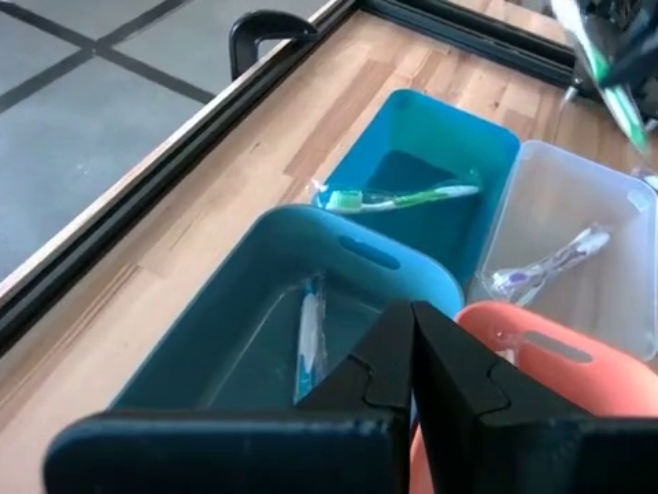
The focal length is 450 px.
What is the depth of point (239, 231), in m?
0.38
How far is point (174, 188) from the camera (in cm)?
38.9
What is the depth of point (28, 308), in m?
0.30
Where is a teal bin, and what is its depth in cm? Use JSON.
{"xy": [221, 361], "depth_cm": 29.8}
